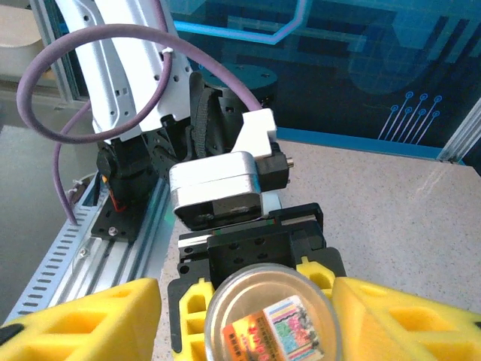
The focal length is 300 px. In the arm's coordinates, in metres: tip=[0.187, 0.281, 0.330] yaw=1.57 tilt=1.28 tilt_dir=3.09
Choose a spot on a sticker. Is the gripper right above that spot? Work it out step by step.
Sticker: pixel (279, 332)
Where the gripper would land: (241, 308)
Offset right in the image ≈ 0.013 m
Offset up in the image ≈ -0.008 m
Image right, in the arm's axes = (cos(yaw), sin(yaw)) = (cos(1.57), sin(1.57)) = (0.001, 1.000)
Image up, in the arm's axes = (-sin(yaw), cos(yaw)) = (-1.000, 0.001)
Move = offset right × image right + offset up × image up = 0.013 × (0.001, 1.000) + (-0.008) × (-1.000, 0.001) = (0.008, 0.013) m
New position = tip + move = (0.187, 0.281) + (0.008, 0.013) = (0.195, 0.294) m
Distance to move = √(0.008² + 0.013²) = 0.015 m
Lined up (within 0.02 m)? 0.015 < 0.02, so yes
